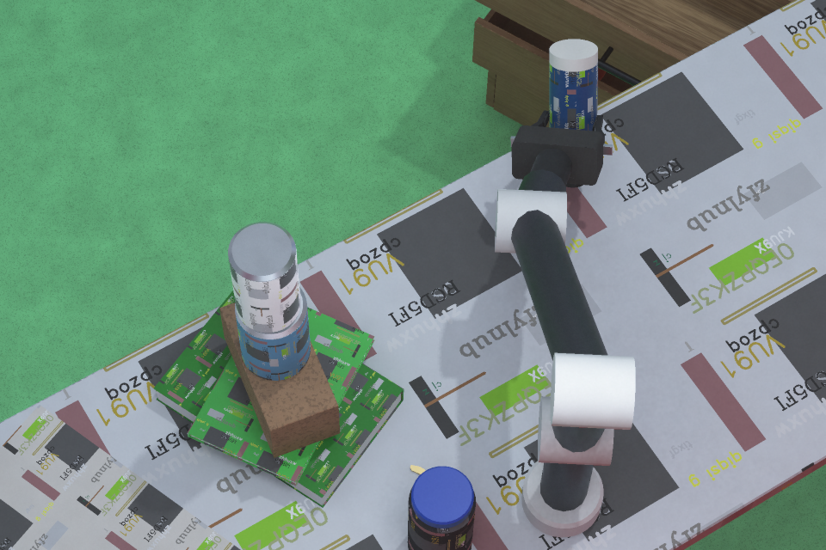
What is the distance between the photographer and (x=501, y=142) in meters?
3.420

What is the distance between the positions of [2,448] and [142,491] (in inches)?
6.51

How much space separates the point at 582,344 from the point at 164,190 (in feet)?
5.246

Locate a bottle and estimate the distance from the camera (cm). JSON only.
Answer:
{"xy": [573, 85], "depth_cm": 230.6}

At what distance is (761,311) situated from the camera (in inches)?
92.38

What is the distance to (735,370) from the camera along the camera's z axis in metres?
2.312

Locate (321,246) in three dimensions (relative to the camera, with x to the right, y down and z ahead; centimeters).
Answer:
(-14.9, -4.7, 332.6)

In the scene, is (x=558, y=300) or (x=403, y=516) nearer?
(x=558, y=300)

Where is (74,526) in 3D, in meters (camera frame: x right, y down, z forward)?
(-0.367, 0.273, 2.218)

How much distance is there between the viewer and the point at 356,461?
2256 mm

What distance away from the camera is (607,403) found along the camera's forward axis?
6.017 feet

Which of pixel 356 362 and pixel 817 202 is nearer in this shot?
pixel 356 362

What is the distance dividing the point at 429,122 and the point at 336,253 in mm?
1092

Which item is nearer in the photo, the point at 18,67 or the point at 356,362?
the point at 356,362

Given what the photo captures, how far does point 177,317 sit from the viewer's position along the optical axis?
3.265 metres

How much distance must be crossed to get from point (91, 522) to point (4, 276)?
45.26 inches

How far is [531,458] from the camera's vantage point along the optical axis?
2.260 metres

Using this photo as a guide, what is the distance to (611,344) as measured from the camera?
2326 mm

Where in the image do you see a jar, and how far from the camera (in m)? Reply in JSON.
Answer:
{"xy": [441, 510], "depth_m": 2.071}
